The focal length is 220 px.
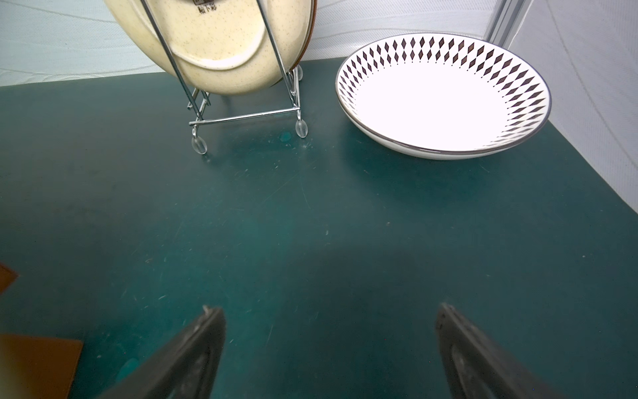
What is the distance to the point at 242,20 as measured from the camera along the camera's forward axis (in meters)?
0.21

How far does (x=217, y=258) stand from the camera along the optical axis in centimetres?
19.1

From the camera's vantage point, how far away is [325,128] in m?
0.29

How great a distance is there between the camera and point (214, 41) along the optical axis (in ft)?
0.70

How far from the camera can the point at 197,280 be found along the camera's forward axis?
0.18m

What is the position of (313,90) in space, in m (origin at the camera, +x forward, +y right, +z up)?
(0.341, -0.014, 0.149)

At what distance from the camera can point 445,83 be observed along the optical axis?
1.016 feet

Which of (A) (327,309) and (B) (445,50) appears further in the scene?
(B) (445,50)

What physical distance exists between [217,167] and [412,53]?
0.976 ft

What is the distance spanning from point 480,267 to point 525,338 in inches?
1.84

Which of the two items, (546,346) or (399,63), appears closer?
(546,346)

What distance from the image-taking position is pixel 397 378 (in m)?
0.14

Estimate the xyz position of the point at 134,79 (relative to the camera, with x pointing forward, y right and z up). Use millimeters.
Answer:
(403, -342, 196)

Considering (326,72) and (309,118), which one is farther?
(326,72)

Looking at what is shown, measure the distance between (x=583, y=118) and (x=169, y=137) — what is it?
516 millimetres

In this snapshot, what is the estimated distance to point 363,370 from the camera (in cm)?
14.2

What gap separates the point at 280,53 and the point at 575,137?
14.17 inches
